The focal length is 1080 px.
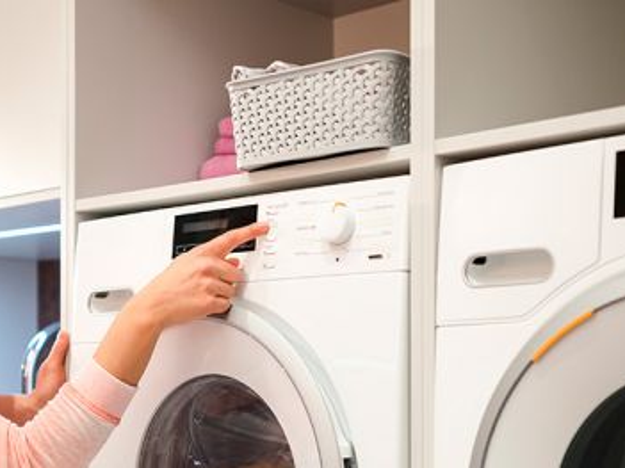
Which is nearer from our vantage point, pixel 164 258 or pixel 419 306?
pixel 419 306

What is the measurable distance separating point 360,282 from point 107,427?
34 centimetres

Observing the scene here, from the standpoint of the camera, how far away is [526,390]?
1106mm

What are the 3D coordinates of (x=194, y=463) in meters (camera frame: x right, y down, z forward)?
(-0.17, 0.33, 1.55)

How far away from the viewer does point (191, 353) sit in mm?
1446

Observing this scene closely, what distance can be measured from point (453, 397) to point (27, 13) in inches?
44.8

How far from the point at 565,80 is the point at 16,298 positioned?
5.99ft

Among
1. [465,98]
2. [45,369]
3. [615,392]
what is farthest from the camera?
[45,369]

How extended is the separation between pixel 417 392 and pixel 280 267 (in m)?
0.25

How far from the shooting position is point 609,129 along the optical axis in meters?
1.09

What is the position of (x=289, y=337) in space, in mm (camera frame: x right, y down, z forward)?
(-29, 126, 1324)

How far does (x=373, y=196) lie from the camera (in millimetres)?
1269

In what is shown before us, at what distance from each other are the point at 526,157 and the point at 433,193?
0.40ft

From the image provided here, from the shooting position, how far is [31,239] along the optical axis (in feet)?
7.88

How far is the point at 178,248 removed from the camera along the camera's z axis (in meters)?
1.47

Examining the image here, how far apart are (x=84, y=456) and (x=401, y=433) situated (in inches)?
14.6

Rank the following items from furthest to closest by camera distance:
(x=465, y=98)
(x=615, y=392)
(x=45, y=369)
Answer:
1. (x=45, y=369)
2. (x=465, y=98)
3. (x=615, y=392)

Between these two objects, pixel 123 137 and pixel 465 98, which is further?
pixel 123 137

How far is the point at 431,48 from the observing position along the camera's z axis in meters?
1.23

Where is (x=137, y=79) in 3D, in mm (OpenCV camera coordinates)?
(-276, -245, 1705)

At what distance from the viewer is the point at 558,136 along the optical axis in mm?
1126

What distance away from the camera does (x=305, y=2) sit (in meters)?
1.98

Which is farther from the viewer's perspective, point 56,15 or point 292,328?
point 56,15
